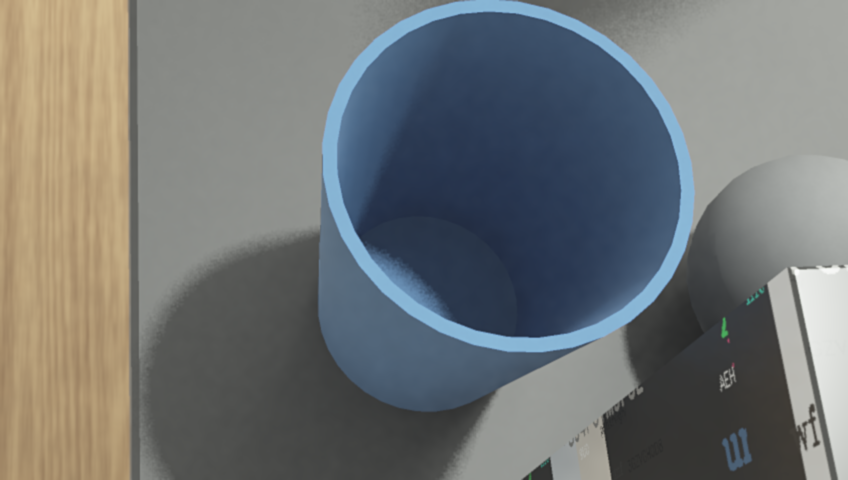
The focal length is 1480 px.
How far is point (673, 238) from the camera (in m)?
0.32
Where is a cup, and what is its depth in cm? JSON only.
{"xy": [492, 201], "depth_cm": 39.4}
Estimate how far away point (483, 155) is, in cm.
37.9
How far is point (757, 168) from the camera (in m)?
0.39
